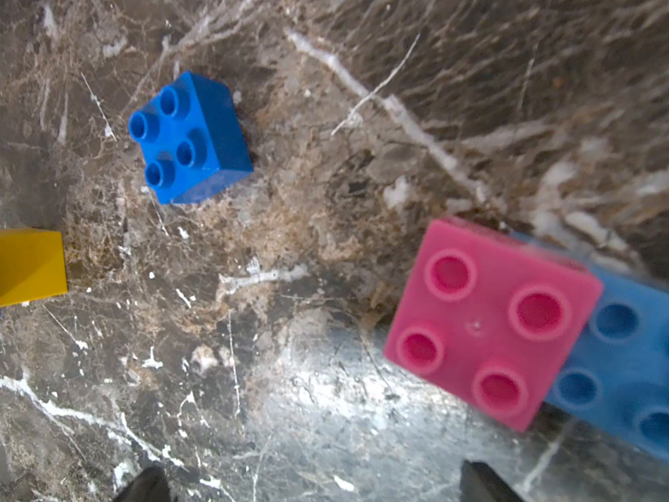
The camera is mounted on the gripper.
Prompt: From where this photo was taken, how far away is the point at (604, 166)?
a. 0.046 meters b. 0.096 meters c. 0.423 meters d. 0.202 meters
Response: b.

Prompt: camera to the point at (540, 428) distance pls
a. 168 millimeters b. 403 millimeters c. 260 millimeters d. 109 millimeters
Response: d.

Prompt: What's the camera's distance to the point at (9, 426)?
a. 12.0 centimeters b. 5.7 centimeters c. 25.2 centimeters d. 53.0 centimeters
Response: c.

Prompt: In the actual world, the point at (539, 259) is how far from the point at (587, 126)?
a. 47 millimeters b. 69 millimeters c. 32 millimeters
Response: a.

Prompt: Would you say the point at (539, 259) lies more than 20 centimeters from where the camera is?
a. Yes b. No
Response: b.

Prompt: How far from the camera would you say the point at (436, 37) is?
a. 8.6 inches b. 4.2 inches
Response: b.

